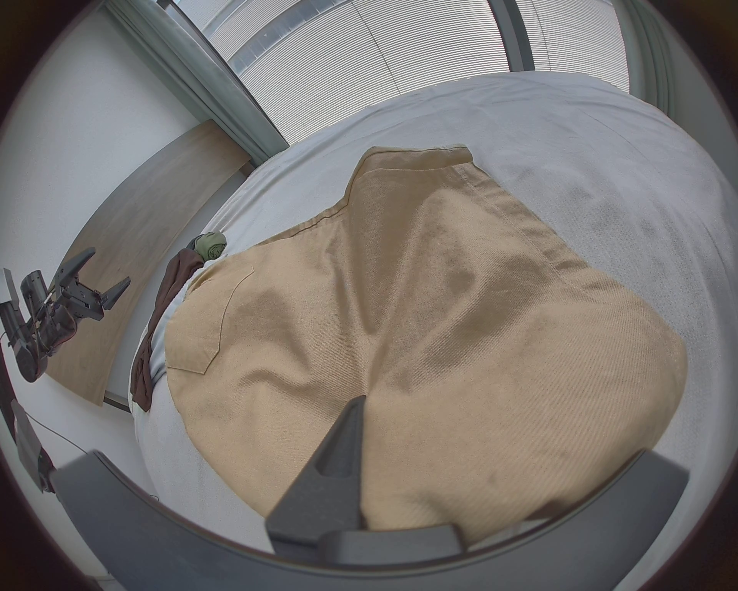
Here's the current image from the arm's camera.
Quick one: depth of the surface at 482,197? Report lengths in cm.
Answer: 13.0 centimetres
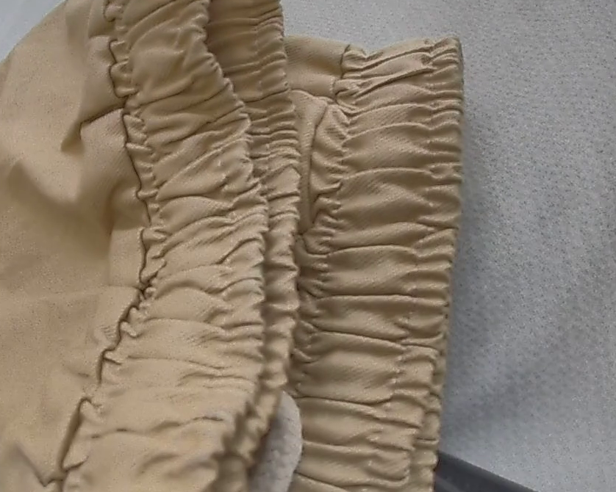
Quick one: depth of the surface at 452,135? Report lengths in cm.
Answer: 8.1 centimetres
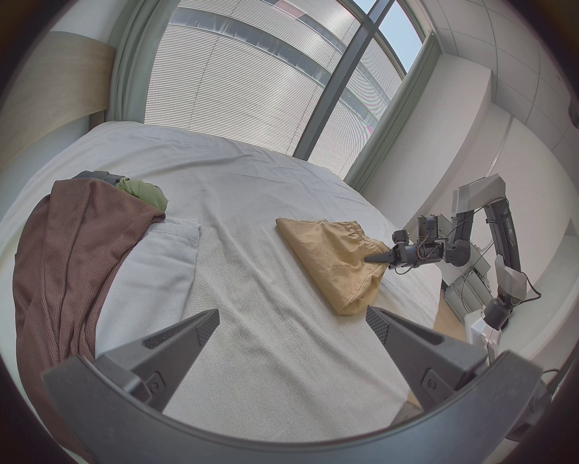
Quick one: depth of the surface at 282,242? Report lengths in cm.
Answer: 36.4 centimetres
